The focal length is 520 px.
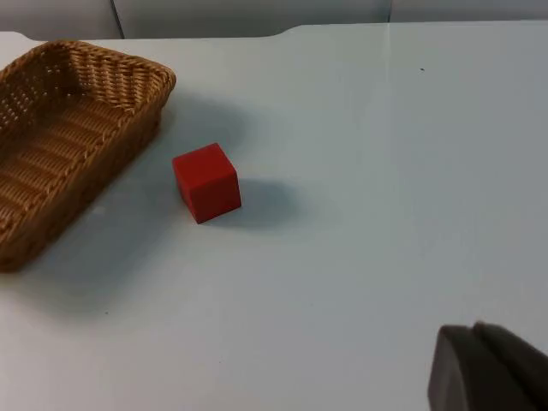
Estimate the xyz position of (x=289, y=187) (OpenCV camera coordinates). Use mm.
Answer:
(17, -35, 540)

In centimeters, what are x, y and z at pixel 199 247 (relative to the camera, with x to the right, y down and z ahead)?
(-7.0, 2.5, 49.4)

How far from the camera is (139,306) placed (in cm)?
45.3

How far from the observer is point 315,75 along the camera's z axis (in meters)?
0.670

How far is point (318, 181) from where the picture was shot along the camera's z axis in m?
0.544

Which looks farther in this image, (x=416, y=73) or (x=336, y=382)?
(x=416, y=73)

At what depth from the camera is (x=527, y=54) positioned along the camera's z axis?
26.64 inches

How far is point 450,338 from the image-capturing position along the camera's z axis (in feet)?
0.362

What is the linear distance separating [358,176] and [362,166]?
0.016 meters

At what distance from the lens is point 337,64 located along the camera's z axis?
68.5 cm

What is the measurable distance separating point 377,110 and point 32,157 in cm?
39.5

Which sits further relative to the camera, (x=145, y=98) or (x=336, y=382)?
(x=145, y=98)

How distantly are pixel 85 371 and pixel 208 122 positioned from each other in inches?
12.59

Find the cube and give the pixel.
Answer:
(206, 182)

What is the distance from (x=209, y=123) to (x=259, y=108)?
64 mm

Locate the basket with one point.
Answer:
(60, 138)

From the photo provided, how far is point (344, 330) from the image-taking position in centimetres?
42.7

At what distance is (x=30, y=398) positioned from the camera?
0.402m

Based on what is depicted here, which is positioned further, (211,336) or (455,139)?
(455,139)
